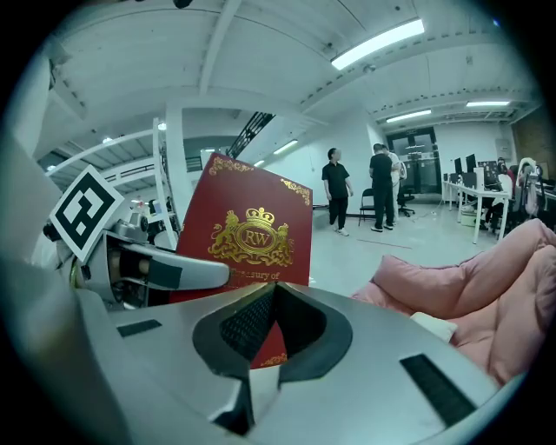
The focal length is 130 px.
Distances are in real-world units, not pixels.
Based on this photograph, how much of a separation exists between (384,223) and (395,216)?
11.95 inches

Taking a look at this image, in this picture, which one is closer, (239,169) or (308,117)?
(239,169)

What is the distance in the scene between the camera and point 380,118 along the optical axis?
96.85 inches

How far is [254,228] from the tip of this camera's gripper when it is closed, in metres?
0.078

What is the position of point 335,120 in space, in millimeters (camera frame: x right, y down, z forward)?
(1509, -2657, 2865)

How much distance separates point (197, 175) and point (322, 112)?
250.91 inches

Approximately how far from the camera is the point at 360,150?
8.681 ft

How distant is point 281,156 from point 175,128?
419.2cm

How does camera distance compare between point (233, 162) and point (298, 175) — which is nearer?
point (233, 162)

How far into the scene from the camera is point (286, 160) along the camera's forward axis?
4.772 metres

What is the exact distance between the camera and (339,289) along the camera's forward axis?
111.1 cm

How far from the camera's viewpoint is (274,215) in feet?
0.600

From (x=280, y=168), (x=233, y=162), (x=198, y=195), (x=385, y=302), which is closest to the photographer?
(x=198, y=195)

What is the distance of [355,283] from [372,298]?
2.541ft

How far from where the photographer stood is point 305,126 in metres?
3.377

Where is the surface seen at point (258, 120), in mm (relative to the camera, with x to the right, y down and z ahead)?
(-717, -3439, 3893)

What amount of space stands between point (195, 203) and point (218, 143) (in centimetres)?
839.9

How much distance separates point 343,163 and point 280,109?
2046mm

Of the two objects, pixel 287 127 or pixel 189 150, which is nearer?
pixel 287 127

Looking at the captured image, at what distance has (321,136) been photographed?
11.069 feet

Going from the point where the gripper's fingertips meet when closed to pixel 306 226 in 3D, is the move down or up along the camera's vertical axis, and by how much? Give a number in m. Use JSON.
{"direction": "up", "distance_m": 0.042}

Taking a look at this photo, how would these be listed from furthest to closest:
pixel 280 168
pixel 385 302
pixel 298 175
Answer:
1. pixel 280 168
2. pixel 298 175
3. pixel 385 302

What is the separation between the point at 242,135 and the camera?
16.281ft

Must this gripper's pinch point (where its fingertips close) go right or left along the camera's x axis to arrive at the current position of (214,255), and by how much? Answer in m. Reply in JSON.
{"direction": "left", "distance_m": 0.068}

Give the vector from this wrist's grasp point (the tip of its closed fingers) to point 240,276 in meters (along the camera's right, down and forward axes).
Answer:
(-0.041, 0.017, 0.044)

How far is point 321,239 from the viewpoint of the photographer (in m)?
2.346

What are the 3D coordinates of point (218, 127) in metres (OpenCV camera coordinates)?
(-3.034, -4.626, 5.447)
